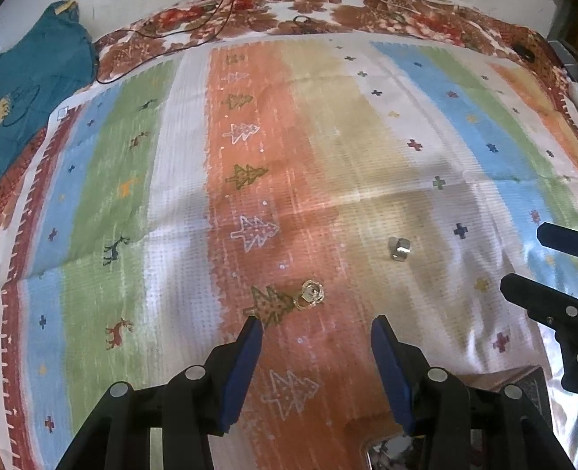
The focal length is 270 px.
Query: Checking: how far is the point at [288, 346] from my camera right now in metres?
Result: Somewhere near 0.190 m.
Query: Can you tell me whether the point at [155, 411] or the point at [113, 366] is closer to the camera?
Result: Should be the point at [155, 411].
Query: Could you tell me how far apart the point at [113, 366] and the point at [132, 147] really are in metres?
Result: Around 0.263 m.
Query: Tell me the depth offset from the point at [183, 317] to the point at [212, 231]. I need it in metres.
Result: The point at [212, 231] is 0.037 m farther back.
Query: Camera-to-point at [232, 277] range in metres?
Result: 0.218 m, roughly.
